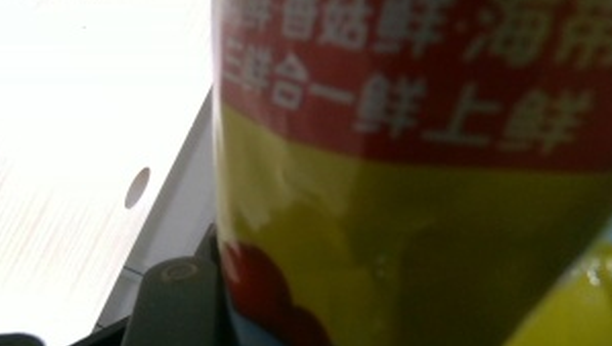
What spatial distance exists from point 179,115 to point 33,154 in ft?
0.78

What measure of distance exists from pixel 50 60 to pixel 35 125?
1.66 inches

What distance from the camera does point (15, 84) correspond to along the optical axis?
0.24m

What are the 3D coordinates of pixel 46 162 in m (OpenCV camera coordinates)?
(-0.172, -0.007, 0.301)

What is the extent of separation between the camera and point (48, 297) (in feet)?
1.29

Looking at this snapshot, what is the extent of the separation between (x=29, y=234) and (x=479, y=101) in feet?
1.15

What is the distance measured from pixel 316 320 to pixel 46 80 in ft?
0.87

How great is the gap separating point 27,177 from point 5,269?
0.07 metres

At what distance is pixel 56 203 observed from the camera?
1.108ft

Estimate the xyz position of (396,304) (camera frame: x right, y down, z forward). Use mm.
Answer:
(12, 17, 58)

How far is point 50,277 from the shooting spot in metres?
0.38

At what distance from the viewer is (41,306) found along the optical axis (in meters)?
0.39

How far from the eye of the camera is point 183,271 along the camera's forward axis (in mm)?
79

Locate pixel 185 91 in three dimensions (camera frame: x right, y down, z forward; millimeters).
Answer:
(-133, -91, 497)

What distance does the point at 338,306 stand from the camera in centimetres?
6.1

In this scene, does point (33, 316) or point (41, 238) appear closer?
point (41, 238)

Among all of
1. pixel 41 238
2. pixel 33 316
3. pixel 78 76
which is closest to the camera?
pixel 78 76

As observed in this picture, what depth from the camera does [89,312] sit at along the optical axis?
0.51m

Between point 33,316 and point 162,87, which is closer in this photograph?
point 33,316

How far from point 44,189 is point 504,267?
0.33 m

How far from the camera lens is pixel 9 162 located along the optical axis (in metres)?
0.27

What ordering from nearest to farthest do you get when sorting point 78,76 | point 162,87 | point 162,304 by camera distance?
point 162,304 → point 78,76 → point 162,87

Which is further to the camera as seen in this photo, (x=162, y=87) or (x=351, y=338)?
(x=162, y=87)
